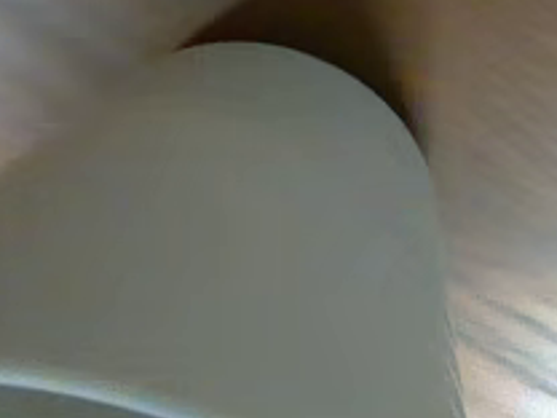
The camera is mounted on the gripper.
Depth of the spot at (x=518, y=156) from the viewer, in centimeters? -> 13.7 centimeters from the camera.
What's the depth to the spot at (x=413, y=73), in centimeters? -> Close to 13.4 centimeters.
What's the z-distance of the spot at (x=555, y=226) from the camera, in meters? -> Looks like 0.142 meters.
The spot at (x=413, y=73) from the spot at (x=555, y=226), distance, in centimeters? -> Somewhere around 3.6 centimeters.
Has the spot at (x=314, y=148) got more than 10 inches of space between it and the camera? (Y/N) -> N
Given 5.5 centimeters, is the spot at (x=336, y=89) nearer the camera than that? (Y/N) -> N
